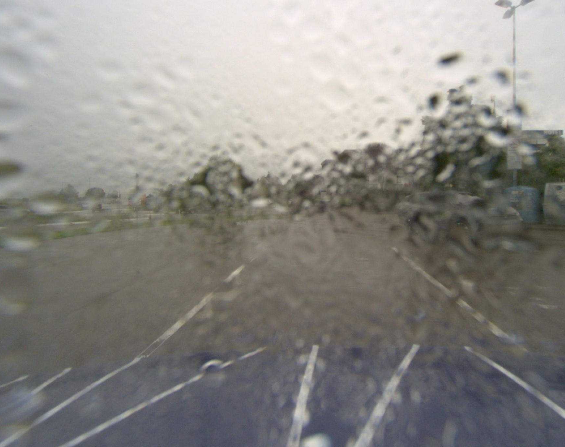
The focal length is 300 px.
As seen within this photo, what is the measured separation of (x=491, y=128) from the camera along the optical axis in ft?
50.4

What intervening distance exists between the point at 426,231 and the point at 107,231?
543 inches

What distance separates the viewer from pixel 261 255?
8657mm

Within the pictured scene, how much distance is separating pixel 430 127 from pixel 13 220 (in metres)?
36.5

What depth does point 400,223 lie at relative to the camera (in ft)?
37.5

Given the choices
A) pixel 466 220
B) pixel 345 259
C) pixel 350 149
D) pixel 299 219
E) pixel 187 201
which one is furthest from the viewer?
pixel 350 149

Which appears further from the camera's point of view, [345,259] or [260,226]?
[260,226]

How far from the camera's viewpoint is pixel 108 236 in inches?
532

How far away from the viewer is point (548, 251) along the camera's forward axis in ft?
34.7

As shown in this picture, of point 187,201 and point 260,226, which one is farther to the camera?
point 187,201

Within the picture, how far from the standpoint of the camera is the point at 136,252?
9738mm

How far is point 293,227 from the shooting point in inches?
628

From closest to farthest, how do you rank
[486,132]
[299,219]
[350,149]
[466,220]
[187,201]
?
1. [466,220]
2. [486,132]
3. [299,219]
4. [187,201]
5. [350,149]

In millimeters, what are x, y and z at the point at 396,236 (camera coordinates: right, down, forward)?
(4426, 497, 11039)

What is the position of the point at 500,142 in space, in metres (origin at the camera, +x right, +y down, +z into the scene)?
(12.63, -4.63, 15.39)

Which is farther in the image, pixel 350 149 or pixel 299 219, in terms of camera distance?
pixel 350 149

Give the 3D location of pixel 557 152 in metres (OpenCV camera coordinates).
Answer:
(23.21, -5.85, 22.05)

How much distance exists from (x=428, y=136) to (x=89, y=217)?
1373 inches

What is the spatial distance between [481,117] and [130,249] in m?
17.8

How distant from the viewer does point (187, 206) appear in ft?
175

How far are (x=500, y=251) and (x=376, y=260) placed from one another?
3.79 meters

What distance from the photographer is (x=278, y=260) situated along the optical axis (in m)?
7.88

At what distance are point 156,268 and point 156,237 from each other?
18.9ft
